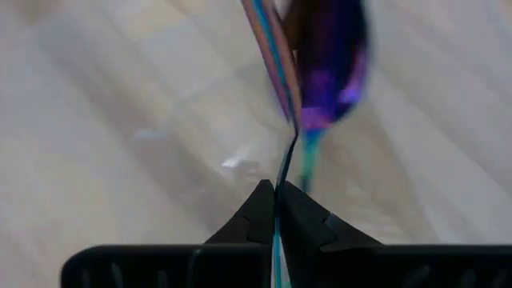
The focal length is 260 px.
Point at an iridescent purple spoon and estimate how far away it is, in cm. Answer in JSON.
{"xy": [333, 44], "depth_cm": 12.2}
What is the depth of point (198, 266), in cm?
3.4
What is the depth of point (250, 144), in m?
0.152
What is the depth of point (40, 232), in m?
0.184
